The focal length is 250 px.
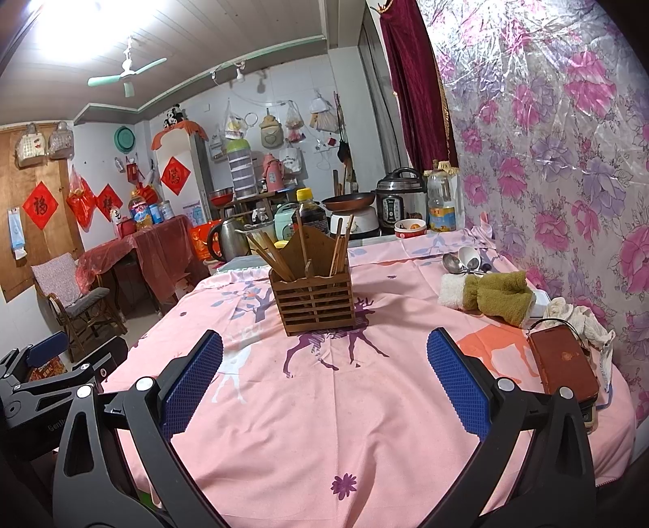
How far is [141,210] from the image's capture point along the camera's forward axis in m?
1.593

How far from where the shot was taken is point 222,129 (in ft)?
7.916

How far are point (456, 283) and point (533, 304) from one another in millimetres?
162

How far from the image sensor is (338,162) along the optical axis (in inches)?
99.03

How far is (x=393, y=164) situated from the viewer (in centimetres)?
231.4

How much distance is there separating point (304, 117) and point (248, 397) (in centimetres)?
265.6

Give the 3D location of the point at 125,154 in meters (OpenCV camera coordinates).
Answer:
(-2.507, -1.328, 2.179)

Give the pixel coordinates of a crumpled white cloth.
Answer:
[580, 321]

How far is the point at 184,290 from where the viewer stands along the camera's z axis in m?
2.047

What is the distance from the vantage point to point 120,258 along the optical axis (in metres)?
1.412

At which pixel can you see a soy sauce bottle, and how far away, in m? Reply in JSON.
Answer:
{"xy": [312, 211], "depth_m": 0.515}

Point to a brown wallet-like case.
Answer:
(562,362)

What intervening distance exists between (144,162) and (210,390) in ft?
11.038

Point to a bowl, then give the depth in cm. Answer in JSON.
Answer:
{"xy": [410, 228], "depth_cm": 89.6}

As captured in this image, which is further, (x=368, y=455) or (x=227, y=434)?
(x=227, y=434)

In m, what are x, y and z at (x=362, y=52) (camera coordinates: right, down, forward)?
(0.381, -2.134, 1.889)

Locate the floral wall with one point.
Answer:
(568, 163)

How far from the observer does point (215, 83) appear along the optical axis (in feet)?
6.691

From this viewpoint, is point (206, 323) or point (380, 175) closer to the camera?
point (206, 323)

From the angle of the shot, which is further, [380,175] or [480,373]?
[380,175]

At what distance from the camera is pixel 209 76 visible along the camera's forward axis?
1.904 meters

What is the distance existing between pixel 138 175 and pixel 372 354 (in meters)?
3.433
